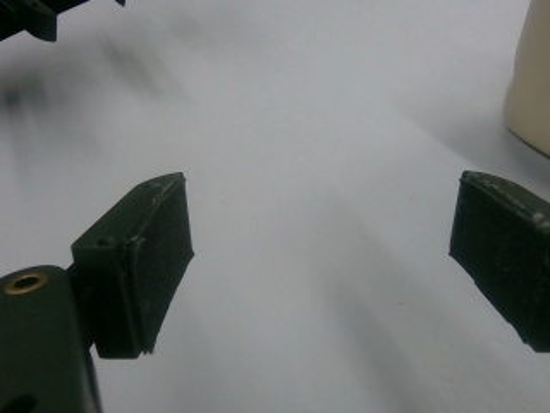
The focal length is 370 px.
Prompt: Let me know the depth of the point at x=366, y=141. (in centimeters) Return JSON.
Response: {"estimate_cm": 22.7}

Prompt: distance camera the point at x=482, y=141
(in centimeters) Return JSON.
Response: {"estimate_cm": 20.4}

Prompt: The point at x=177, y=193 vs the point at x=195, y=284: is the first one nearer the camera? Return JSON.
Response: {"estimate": true}

